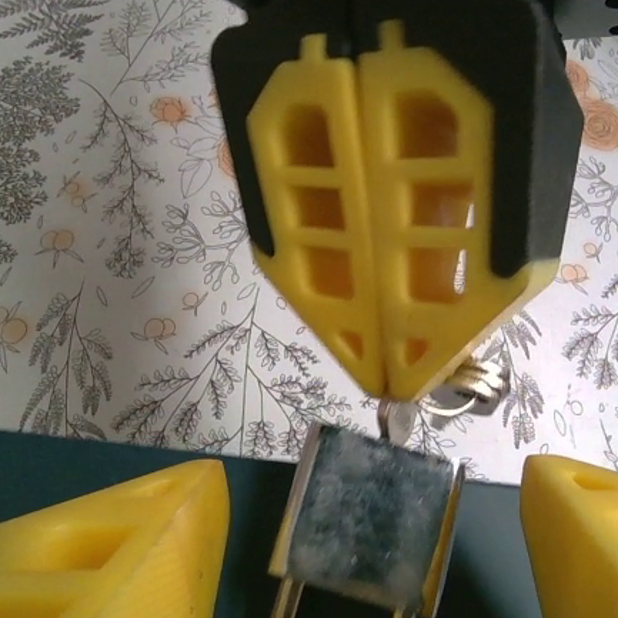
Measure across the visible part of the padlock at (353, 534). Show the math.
Physical span ≈ 2.9 cm
Edges: (283, 518), (450, 557)
Span in the image = √((450 − 283)² + (557 − 518)²) = 171 px
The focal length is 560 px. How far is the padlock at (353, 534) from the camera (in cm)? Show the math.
Distance from the camera = focal length × physical span ÷ span in the image = 560 × 2.9 ÷ 171 = 9.5 cm
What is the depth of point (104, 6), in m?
0.339
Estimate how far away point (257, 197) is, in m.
0.098
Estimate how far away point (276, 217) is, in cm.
9.8
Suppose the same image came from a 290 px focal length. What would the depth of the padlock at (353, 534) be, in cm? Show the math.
Distance from the camera = focal length × physical span ÷ span in the image = 290 × 2.9 ÷ 171 = 4.9 cm
